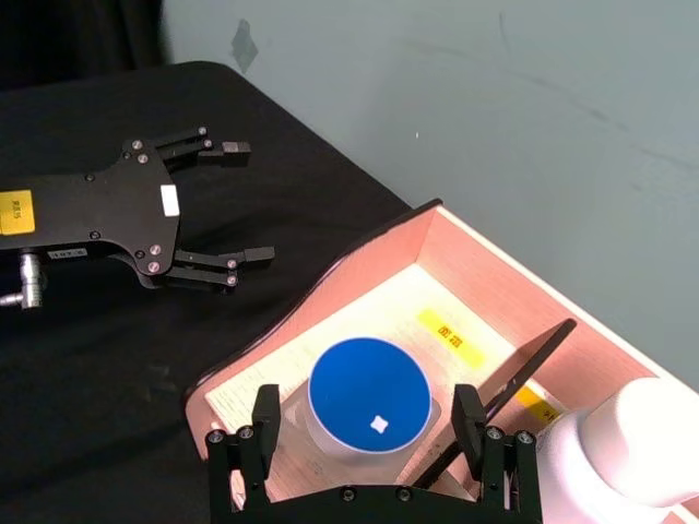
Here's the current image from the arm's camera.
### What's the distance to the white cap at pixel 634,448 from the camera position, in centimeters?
approximately 12.9 centimeters

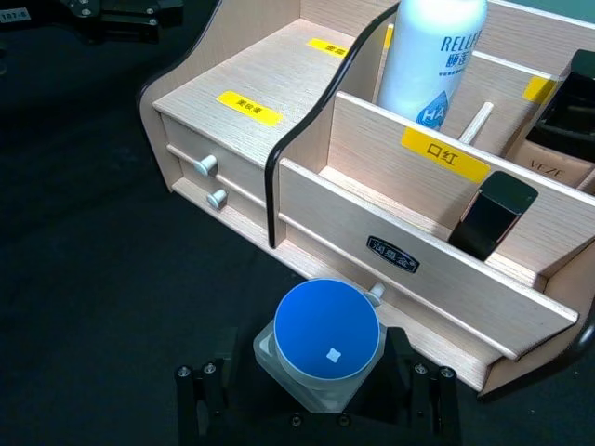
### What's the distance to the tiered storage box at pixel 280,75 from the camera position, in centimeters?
approximately 27.4 centimeters

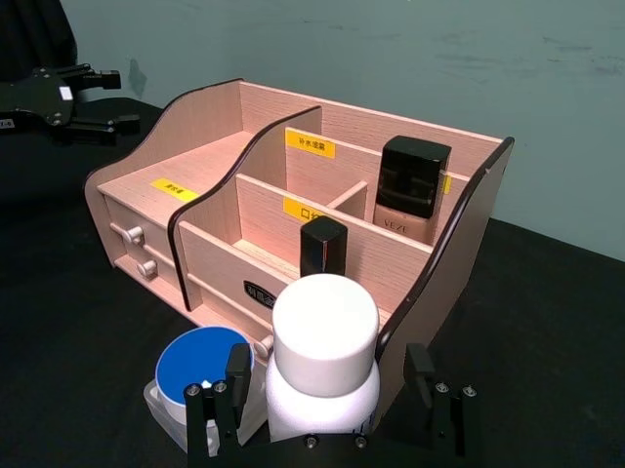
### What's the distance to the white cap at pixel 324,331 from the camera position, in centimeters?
approximately 12.0 centimeters

